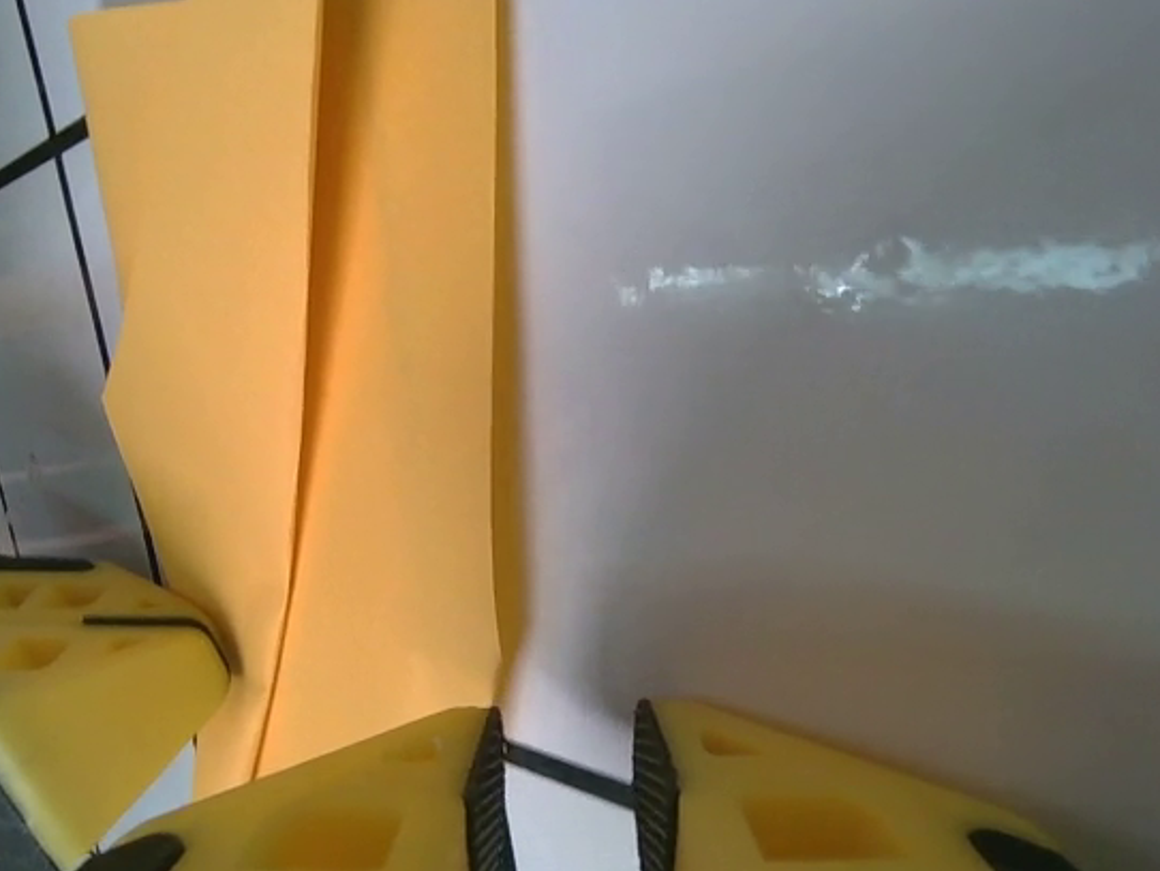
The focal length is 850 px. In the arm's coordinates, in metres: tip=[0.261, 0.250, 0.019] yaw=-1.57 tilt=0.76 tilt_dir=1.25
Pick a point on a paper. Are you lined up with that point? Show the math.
Paper: at (339, 341)
Going straight down, the gripper lands at: (612, 717)
Offset right in the image ≈ -0.042 m
Offset up in the image ≈ 0.042 m
Image right, in the arm's axes = (cos(yaw), sin(yaw)) = (cos(-1.57), sin(-1.57)) = (0.001, -1.000)
Image up, in the arm's axes = (-sin(yaw), cos(yaw)) = (1.000, 0.001)
Move = offset right × image right + offset up × image up = -0.042 × (0.001, -1.000) + 0.042 × (1.000, 0.001) = (0.042, 0.042) m
New position = tip + move = (0.261, 0.250) + (0.042, 0.042) = (0.303, 0.292) m
Distance to move = √(0.042² + 0.042²) = 0.059 m
Lined up (within 0.02 m)? 0.059 ≥ 0.02, so no
